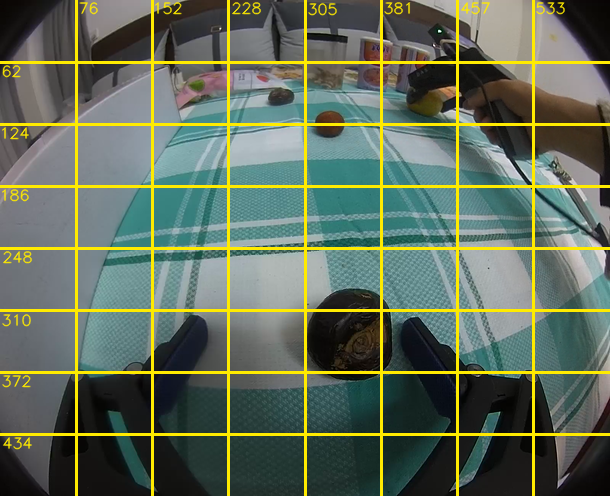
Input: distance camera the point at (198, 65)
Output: About 82.2 centimeters
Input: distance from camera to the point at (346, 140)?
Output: About 22.7 centimeters
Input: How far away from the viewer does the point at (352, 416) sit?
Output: About 8.5 centimeters
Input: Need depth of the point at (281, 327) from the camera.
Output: About 11.3 centimeters
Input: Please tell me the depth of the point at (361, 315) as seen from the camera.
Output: About 8.9 centimeters
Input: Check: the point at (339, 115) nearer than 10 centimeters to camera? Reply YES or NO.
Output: NO
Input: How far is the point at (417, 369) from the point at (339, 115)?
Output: About 24.2 centimeters
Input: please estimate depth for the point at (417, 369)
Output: About 8.6 centimeters
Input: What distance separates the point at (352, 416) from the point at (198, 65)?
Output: About 136.7 centimeters
